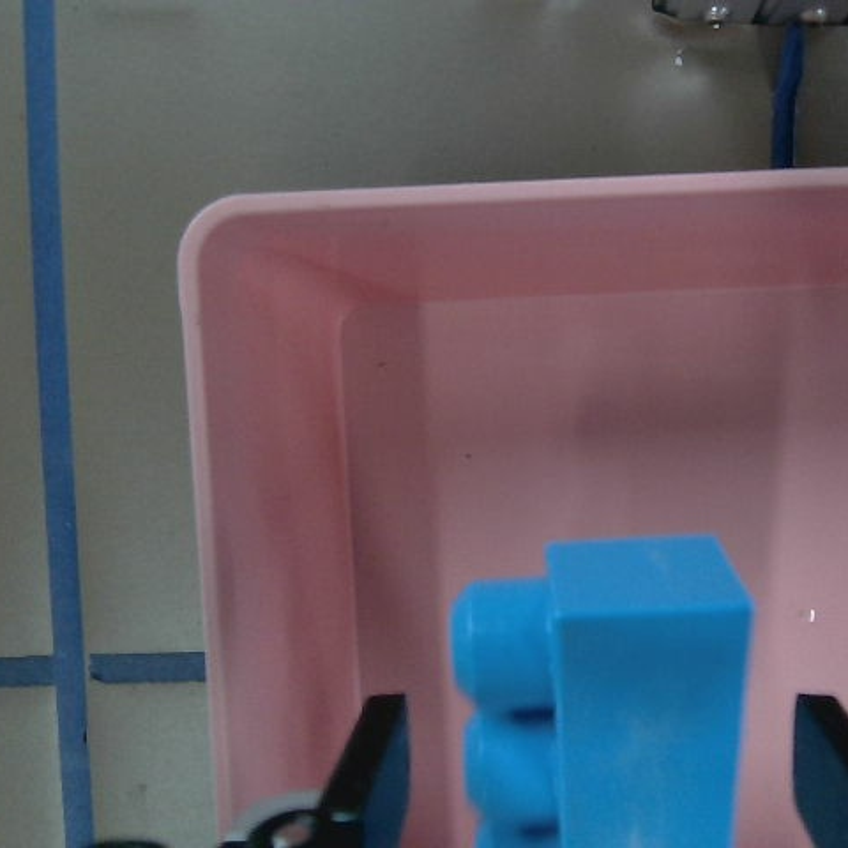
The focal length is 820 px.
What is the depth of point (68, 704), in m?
0.292
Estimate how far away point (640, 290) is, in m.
0.285
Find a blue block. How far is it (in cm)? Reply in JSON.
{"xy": [603, 670], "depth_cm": 18.2}
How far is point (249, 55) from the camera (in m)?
0.288
